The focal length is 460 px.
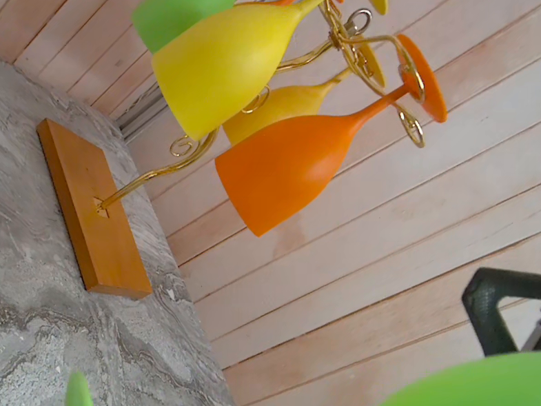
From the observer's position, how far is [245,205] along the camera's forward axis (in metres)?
0.444

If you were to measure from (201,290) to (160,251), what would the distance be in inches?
5.30

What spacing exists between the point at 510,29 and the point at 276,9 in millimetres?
461

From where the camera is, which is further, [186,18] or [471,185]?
[471,185]

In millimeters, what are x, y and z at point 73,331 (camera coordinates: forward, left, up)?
(414, 188, -116)

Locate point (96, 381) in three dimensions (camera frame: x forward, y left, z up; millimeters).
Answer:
(409, 163, -161)

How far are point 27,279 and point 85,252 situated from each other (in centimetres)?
9.6

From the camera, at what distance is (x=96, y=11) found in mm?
628

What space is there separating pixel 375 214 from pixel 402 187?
0.047 meters

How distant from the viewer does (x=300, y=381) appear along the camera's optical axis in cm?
77.2

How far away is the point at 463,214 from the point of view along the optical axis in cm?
76.7

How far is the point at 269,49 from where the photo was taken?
1.397 feet

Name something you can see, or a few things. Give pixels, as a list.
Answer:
- gold wire wine glass rack (93, 216)

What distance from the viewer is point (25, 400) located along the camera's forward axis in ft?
1.022

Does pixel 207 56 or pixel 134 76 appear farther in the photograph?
pixel 134 76

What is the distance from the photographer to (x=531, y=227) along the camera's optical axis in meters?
0.750

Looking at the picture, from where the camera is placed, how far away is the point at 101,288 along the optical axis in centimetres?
48.2

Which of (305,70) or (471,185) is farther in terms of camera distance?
(305,70)
